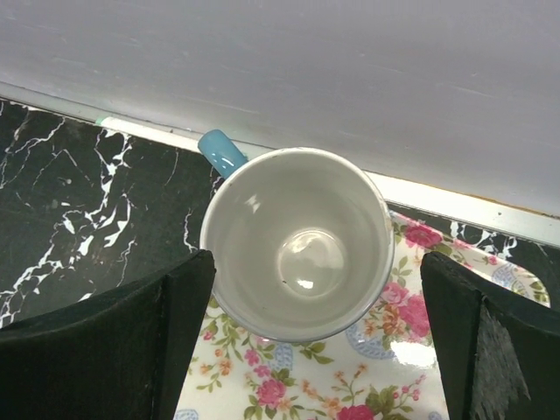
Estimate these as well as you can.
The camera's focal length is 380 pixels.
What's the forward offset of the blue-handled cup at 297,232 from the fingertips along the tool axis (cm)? 3.6
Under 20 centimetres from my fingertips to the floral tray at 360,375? yes
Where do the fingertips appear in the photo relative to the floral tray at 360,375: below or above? above
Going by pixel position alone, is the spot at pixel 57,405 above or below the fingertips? below
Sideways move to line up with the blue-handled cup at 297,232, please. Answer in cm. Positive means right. -1.1
